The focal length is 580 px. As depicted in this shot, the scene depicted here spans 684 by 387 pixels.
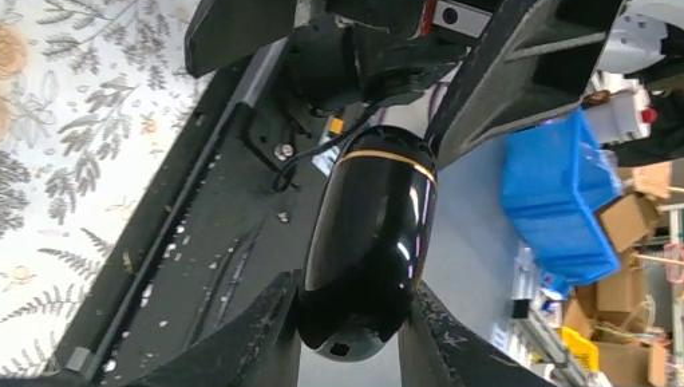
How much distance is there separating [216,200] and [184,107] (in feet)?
0.231

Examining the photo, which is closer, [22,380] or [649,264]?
[22,380]

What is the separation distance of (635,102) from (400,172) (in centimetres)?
95.2

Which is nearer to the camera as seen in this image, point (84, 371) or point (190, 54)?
point (190, 54)

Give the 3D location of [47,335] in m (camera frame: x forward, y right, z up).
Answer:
(0.319, -0.163, -0.079)

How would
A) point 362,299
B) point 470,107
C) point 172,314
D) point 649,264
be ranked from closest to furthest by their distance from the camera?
point 362,299, point 470,107, point 172,314, point 649,264

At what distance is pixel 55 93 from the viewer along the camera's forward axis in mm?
347

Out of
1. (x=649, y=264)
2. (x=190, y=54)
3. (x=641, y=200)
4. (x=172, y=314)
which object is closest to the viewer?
(x=190, y=54)

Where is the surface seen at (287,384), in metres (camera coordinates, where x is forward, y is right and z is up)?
(0.104, -0.010, -0.035)

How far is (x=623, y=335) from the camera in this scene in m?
3.136

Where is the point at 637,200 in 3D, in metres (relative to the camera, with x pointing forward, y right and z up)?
(2.930, 1.533, -0.035)

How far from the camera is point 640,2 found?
361mm

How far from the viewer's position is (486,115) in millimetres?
156

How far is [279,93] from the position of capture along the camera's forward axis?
486 mm

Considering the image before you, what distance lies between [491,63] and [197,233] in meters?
0.308

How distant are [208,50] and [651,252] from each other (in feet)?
13.147

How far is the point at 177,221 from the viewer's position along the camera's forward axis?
0.400 m

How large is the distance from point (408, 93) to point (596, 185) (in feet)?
1.913

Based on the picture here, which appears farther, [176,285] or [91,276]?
[176,285]

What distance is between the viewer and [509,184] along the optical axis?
821mm

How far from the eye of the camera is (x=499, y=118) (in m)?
0.166

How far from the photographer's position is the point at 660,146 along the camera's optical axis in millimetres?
1555

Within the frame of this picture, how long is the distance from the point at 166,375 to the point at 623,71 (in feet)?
1.681
